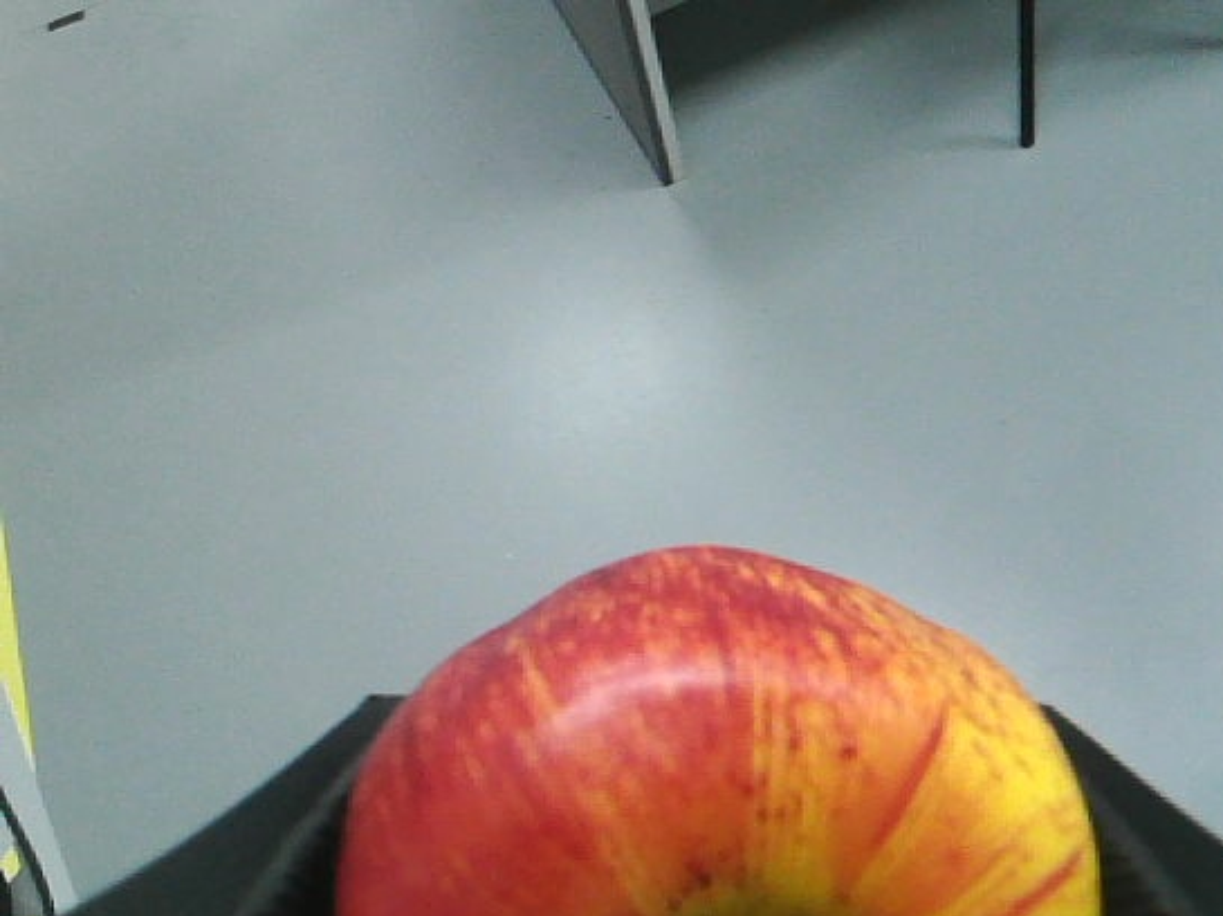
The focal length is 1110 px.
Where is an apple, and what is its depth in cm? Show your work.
Location: (719, 786)
Opposite edges: (351, 812), (1087, 812)
Span in the image = 1087 - 351 = 736 px
Physical span ~ 6.5 cm
Depth = focal length * physical span / span in the image = 1110 * 6.5 / 736 = 9.8 cm
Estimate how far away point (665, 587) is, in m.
0.106
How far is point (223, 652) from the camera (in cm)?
134.4
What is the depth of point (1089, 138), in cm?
149.9
